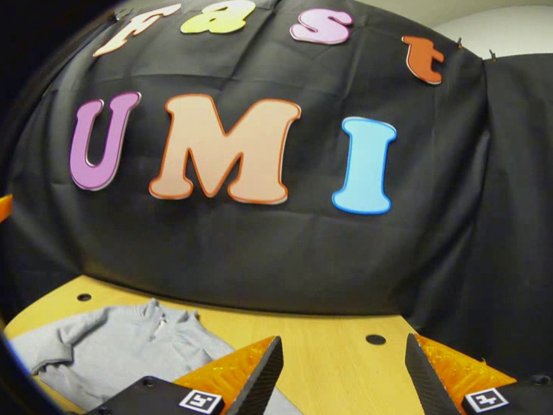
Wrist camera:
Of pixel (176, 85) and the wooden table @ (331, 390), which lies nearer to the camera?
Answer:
wooden table @ (331, 390)
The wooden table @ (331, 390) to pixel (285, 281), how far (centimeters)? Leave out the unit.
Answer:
35
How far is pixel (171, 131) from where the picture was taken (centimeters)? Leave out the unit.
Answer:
60
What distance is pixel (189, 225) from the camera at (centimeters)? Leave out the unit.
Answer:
63
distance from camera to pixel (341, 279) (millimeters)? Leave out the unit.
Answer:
636
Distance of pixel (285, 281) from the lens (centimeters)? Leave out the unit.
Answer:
64
